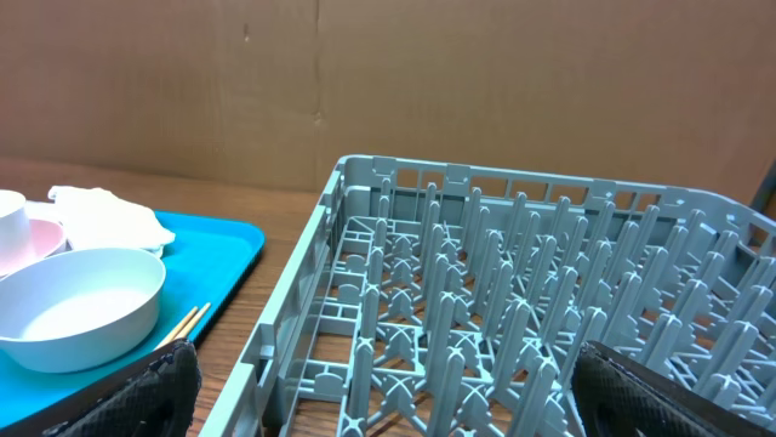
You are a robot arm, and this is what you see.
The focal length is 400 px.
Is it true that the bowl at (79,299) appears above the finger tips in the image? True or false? True.
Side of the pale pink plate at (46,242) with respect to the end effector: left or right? Left.
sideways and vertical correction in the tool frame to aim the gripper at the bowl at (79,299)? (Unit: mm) Left 271 mm, down 138 mm.
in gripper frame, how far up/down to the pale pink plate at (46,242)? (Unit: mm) Down 100 mm.
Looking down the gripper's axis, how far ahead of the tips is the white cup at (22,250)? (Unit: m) Around 0.22 m.
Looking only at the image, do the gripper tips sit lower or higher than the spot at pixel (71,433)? Higher.
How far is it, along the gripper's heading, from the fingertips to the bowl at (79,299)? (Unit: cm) Around 21 cm.
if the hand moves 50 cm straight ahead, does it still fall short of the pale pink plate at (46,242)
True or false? False.
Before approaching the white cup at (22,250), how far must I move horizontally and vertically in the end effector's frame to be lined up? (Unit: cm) Left 32 cm, down 10 cm.
